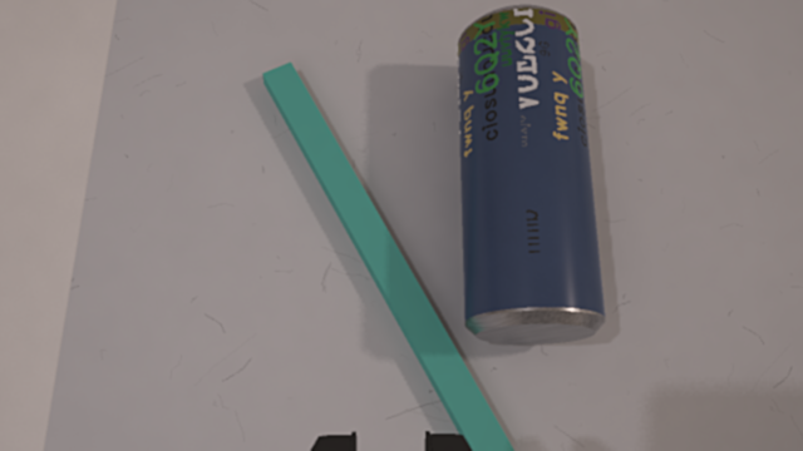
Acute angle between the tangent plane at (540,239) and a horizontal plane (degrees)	9
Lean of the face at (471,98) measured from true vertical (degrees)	23
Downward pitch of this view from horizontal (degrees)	70
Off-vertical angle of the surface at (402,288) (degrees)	90
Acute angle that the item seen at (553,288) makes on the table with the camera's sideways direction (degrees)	90
